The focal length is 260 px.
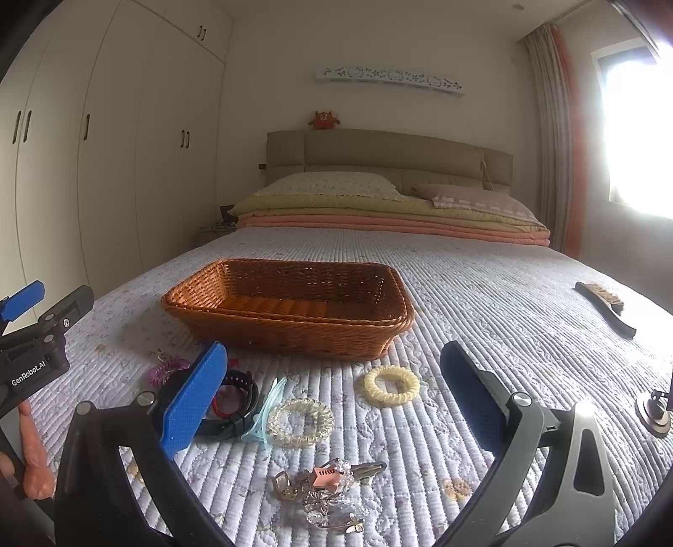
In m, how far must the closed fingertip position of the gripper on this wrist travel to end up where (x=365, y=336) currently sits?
0.106

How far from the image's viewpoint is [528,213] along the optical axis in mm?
1162

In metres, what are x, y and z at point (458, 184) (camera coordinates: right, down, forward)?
(0.863, -0.628, 1.604)

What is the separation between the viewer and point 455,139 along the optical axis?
1.654 metres

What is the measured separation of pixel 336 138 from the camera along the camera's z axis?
1612 mm

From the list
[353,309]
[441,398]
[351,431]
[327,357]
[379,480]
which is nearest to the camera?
[379,480]

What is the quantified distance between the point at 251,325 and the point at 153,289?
0.350 m

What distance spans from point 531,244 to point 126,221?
2193 mm

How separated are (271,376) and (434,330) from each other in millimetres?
223

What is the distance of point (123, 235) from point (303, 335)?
1332 mm

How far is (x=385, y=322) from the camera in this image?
0.230 metres

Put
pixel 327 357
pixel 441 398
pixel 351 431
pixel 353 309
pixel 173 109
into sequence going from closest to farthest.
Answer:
pixel 351 431, pixel 441 398, pixel 327 357, pixel 353 309, pixel 173 109

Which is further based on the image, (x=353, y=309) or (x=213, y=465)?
(x=353, y=309)

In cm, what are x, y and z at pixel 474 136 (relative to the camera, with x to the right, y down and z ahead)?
(109.9, -108.7, 162.4)

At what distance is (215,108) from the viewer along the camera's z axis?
1.650 m

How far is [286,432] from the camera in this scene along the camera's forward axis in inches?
6.94

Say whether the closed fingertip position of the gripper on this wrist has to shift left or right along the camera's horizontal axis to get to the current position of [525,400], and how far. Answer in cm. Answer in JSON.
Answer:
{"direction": "right", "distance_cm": 5.9}

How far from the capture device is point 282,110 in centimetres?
170.0

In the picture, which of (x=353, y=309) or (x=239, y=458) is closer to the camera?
(x=239, y=458)

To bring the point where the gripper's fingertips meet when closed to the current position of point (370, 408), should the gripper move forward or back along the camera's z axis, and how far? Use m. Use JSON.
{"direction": "forward", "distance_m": 0.077}

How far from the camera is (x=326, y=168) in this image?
166.2 centimetres

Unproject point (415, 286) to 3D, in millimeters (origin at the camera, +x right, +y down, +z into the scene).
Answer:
(157, 25, 495)

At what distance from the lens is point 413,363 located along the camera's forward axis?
26.7cm

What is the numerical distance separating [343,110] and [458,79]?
1.014 m

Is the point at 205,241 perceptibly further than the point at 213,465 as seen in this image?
Yes

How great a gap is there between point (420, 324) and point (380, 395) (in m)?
0.160

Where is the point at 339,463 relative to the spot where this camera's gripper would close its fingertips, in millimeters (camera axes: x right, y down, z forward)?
(1, 90, 12)
